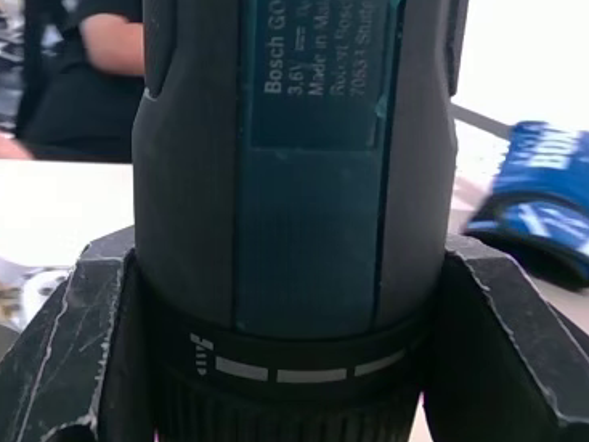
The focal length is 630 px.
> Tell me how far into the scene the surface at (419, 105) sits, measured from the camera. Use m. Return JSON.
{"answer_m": 0.064}
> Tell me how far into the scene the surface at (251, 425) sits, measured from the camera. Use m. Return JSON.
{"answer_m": 0.076}
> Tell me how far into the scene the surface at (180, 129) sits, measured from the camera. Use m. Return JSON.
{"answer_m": 0.064}
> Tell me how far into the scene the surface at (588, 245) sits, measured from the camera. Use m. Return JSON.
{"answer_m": 0.627}
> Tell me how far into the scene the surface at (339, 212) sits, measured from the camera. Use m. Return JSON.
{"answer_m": 0.065}
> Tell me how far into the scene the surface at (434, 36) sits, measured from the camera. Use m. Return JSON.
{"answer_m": 0.063}
